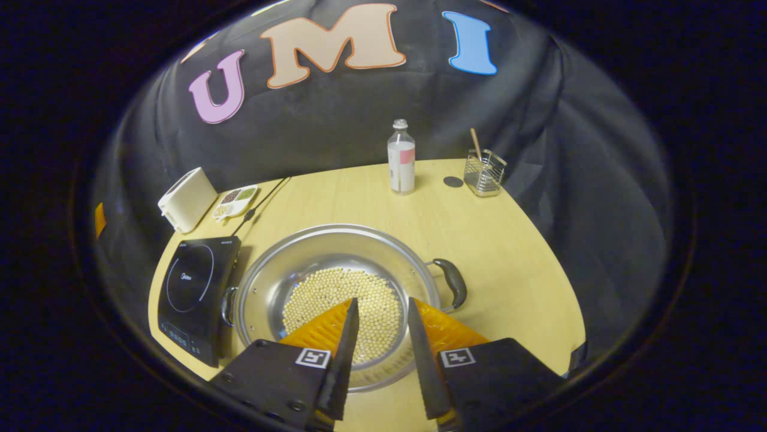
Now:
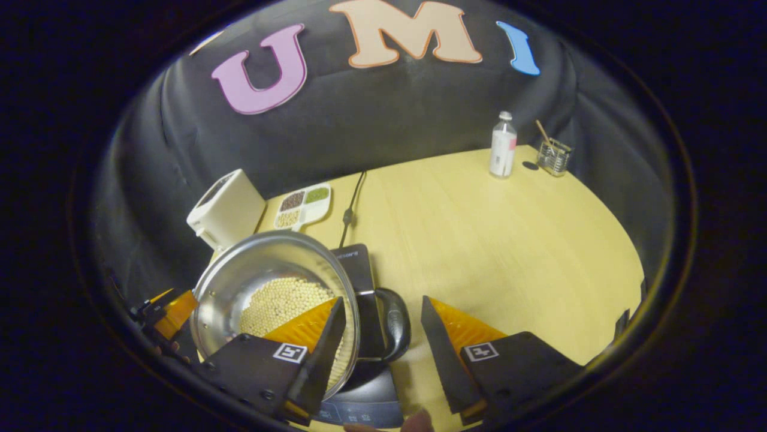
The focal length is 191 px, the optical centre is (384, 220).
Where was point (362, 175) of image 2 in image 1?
[284, 180]
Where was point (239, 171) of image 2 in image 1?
[199, 169]
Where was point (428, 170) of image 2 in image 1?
[334, 179]
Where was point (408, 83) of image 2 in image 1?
[321, 97]
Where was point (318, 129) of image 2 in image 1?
[253, 140]
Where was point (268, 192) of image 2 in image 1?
[220, 187]
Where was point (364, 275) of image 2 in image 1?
[225, 257]
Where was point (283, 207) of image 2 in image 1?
[223, 201]
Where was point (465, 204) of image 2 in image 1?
[337, 216]
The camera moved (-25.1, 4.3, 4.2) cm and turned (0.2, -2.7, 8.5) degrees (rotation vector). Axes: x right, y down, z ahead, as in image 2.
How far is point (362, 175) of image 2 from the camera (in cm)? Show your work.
Match in image 1: (284, 180)
Lens distortion: too large to triangulate
Depth ≈ 50.4 cm
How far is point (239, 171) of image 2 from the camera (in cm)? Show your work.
Match in image 1: (199, 169)
Lens distortion: too large to triangulate
Depth ≈ 37.4 cm
